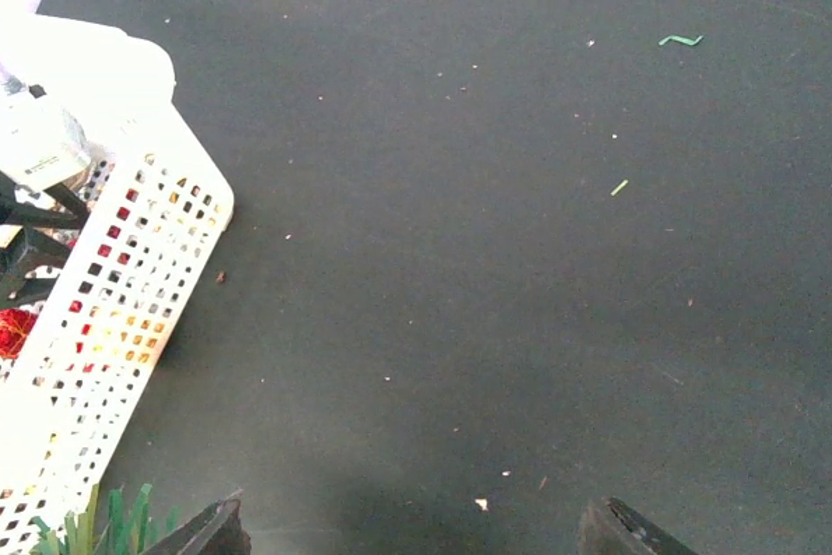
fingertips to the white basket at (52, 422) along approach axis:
6.5 inches
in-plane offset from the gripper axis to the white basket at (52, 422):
7.5 inches left, 3.7 inches down
